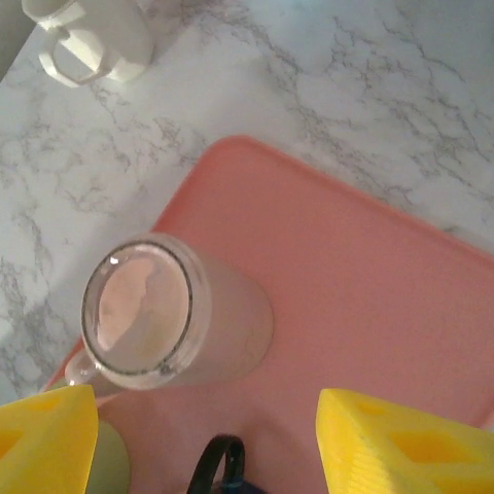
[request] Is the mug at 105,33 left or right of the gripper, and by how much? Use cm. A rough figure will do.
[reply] left 9
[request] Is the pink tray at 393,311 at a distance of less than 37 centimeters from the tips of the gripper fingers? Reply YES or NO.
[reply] YES
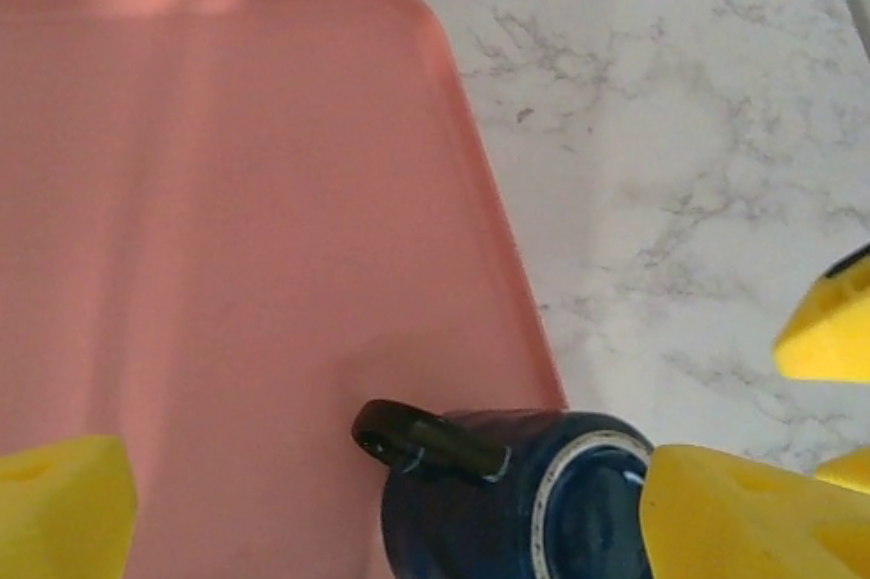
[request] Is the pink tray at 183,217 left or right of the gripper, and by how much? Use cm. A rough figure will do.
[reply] left 8
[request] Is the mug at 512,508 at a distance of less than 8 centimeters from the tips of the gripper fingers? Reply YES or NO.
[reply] NO
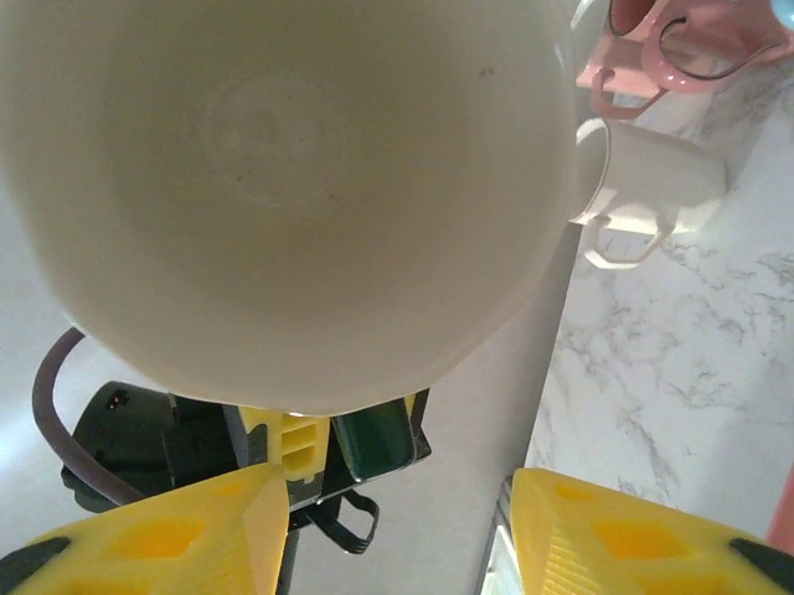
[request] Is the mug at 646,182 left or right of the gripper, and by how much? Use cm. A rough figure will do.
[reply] right 18
